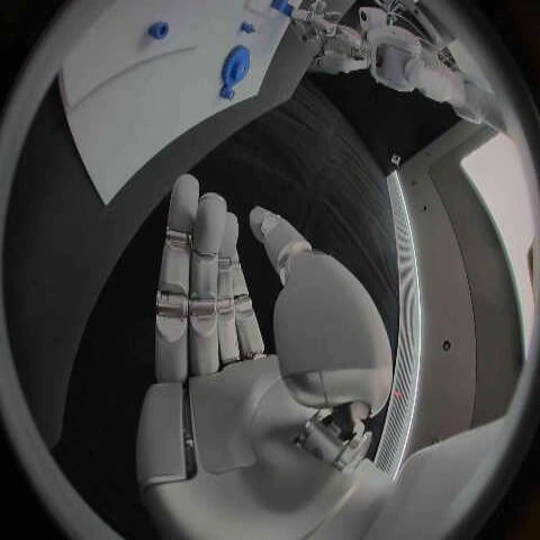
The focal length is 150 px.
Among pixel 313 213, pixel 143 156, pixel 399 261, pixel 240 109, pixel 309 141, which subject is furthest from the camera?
pixel 399 261

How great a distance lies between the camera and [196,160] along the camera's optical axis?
275mm

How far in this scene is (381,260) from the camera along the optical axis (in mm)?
1018

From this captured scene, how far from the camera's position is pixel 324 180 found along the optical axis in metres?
0.916

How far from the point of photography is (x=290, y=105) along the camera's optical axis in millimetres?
1039

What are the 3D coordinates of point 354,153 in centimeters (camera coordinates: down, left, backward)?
(-105.3, -101.2, -133.7)

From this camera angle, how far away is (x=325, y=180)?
92.1cm

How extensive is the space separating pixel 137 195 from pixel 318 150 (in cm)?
122.6

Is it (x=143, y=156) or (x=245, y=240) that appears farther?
(x=245, y=240)

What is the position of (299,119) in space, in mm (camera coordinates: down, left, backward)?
(-1020, -293, -1022)

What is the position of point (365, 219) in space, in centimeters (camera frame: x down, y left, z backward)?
(-32.2, -80.2, -103.4)

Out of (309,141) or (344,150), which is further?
(344,150)

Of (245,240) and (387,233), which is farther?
(387,233)

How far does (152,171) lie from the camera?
0.568 ft

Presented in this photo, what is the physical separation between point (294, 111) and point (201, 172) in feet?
3.364

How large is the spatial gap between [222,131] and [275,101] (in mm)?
308

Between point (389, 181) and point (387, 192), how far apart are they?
305 millimetres

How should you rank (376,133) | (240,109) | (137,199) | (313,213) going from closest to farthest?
1. (137,199)
2. (240,109)
3. (313,213)
4. (376,133)

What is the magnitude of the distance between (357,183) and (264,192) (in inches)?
39.67

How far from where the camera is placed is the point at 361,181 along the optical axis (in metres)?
1.200

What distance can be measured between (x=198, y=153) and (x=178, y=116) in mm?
126

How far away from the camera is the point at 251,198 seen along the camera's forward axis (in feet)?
2.130

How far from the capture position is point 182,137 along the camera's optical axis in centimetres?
19.1
